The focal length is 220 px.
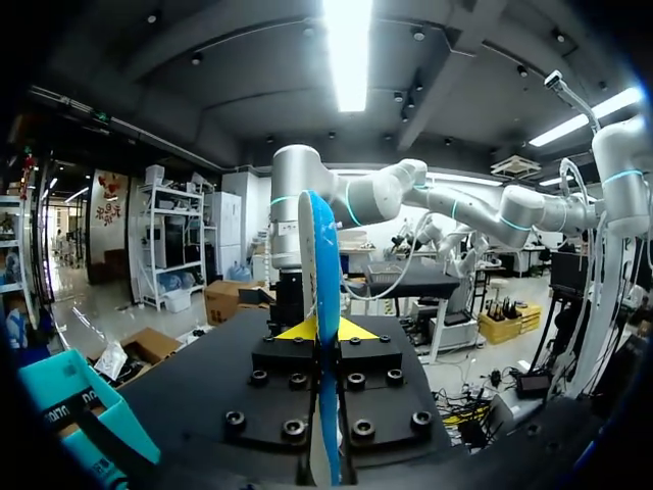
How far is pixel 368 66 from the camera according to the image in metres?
2.24

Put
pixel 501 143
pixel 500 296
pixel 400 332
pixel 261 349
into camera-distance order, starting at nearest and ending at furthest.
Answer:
pixel 261 349, pixel 400 332, pixel 500 296, pixel 501 143

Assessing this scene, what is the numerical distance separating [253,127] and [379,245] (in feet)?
12.93

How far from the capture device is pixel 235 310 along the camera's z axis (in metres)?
1.69

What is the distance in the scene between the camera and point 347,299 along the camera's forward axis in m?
1.74

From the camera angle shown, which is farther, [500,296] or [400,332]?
[500,296]

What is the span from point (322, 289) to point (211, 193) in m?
4.63

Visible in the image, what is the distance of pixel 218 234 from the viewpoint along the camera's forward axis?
3909 millimetres

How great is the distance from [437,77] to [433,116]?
1.72m

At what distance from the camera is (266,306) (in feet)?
5.02

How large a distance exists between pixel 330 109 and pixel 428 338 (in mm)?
3868

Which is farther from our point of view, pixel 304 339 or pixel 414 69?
pixel 414 69

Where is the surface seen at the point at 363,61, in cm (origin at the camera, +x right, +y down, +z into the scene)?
(28.8, -145.6, 130.8)

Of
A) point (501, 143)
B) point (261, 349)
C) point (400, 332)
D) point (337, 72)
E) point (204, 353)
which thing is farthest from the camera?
point (501, 143)

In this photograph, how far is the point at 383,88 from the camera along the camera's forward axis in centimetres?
271.4

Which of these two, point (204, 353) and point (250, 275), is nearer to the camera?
point (204, 353)

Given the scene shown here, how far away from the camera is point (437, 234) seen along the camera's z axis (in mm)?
1488

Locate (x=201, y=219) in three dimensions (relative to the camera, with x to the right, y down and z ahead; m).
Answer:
(-2.307, -0.349, 3.424)

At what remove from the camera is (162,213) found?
8.195 ft

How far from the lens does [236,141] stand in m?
4.61

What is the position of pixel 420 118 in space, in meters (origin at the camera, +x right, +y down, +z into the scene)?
(1.507, -1.968, 2.900)

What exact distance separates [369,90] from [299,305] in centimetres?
355.8

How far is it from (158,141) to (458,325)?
15.859 ft
